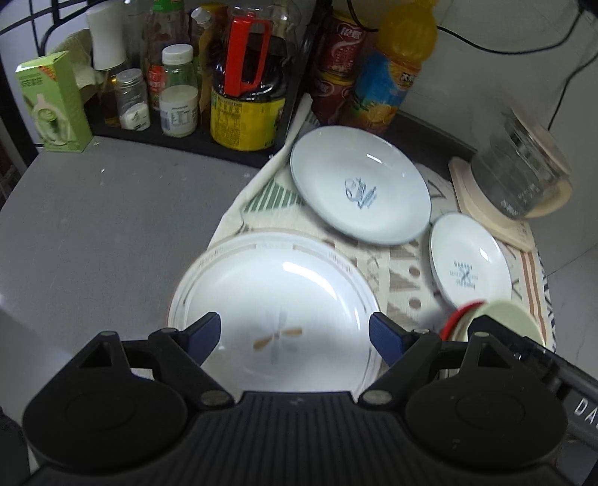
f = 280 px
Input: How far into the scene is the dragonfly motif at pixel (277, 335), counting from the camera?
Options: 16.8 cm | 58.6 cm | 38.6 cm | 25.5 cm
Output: 25.5 cm
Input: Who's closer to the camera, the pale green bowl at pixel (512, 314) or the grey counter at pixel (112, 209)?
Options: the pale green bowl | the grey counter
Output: the pale green bowl
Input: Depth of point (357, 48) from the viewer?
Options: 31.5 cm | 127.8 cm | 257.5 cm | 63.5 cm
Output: 31.5 cm
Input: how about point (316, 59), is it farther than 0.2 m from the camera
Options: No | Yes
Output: Yes
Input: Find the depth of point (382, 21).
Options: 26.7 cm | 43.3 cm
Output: 26.7 cm
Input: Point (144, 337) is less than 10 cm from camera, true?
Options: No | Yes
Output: No
